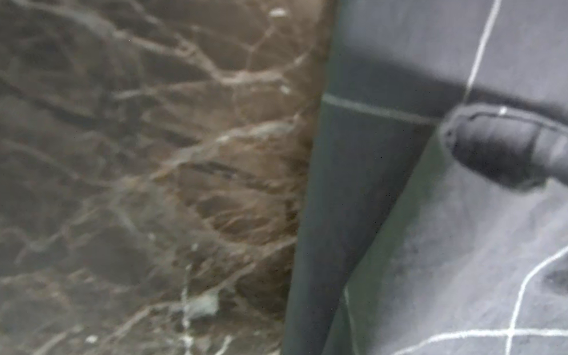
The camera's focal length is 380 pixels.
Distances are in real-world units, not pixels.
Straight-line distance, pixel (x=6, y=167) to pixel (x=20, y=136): 0.007 metres.
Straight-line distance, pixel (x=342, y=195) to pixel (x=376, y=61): 0.029 metres.
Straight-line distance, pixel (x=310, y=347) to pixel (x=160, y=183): 0.054 metres.
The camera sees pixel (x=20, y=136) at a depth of 0.093 metres.
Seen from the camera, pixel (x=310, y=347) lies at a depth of 0.104 metres.
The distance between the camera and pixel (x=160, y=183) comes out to 0.095 metres.
